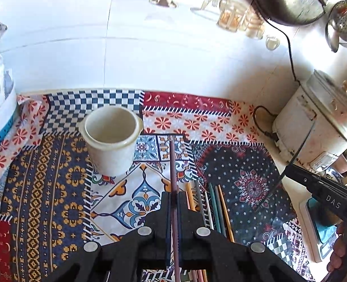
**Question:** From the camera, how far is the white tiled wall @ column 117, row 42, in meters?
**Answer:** 0.301 meters.

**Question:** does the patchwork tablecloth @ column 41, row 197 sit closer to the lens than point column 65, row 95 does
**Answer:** Yes.

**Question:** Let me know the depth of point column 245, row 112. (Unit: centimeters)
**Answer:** 49.5 centimeters.

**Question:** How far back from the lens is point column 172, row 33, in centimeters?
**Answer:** 31.0 centimeters.

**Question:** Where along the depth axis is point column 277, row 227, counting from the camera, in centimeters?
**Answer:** 29.9 centimeters.

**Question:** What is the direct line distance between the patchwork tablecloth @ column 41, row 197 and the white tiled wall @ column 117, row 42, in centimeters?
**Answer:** 32.7 centimeters.

